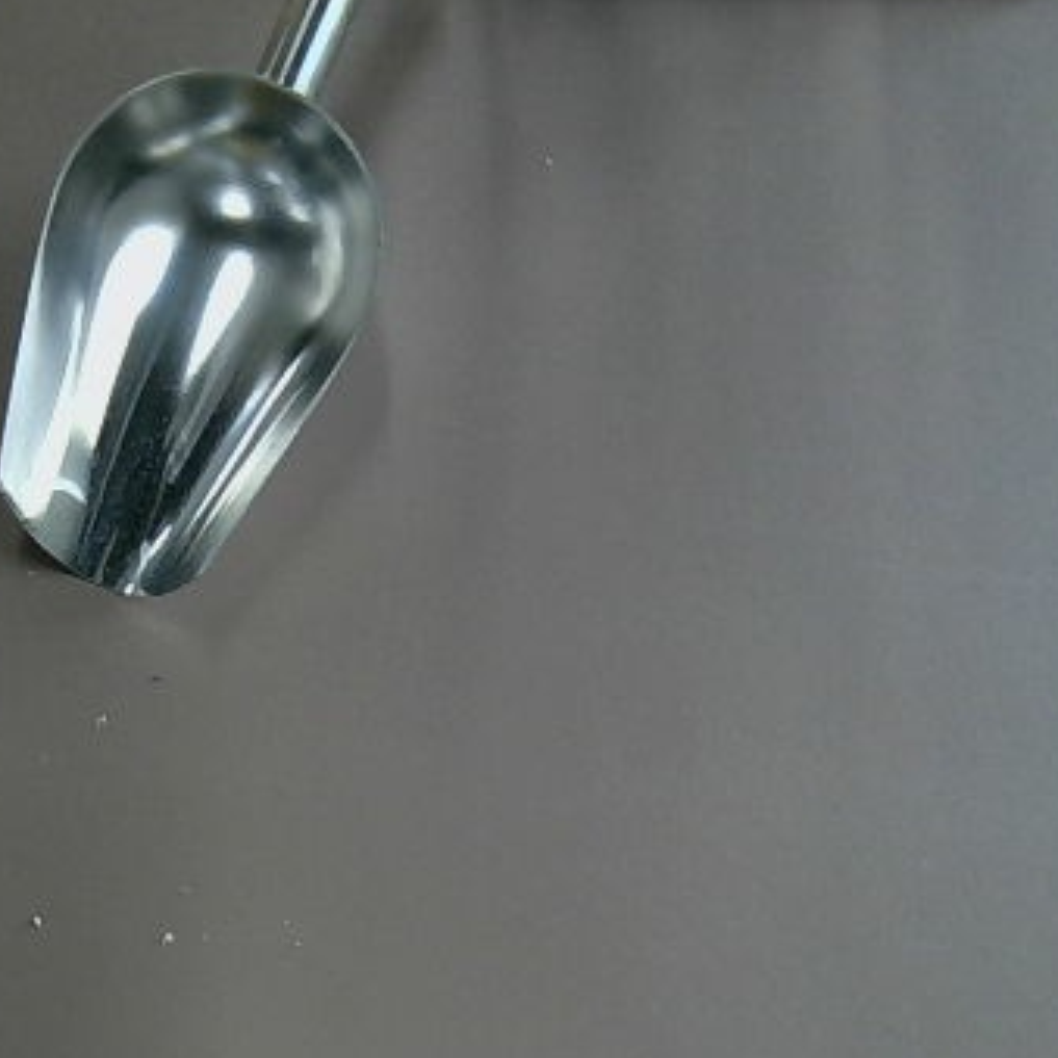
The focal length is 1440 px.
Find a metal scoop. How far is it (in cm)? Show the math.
Location: (210, 244)
Endpoints: (139, 592), (246, 75)
Apparent size = √((246 - 139)² + (592 - 75)²) = 528 px
Real size ≈ 14.6 cm
Distance from the camera = focal length × real size / apparent size = 1440 × 14.6 / 528 = 39.8 cm
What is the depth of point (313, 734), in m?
0.43
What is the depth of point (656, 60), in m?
0.45
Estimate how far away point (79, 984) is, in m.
0.42
